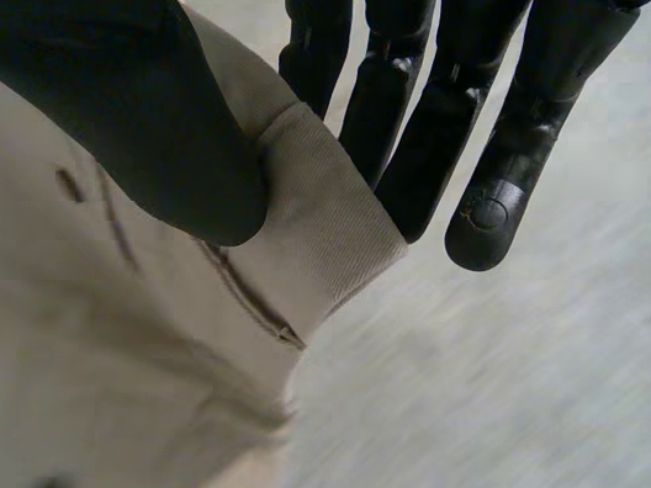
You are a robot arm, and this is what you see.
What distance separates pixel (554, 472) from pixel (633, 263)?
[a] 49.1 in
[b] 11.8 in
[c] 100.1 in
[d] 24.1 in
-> [b]
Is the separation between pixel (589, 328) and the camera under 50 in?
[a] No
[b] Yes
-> [b]
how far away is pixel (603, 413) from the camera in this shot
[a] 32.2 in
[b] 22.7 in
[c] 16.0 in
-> [b]
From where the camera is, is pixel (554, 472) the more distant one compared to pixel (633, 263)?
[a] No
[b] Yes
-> [a]
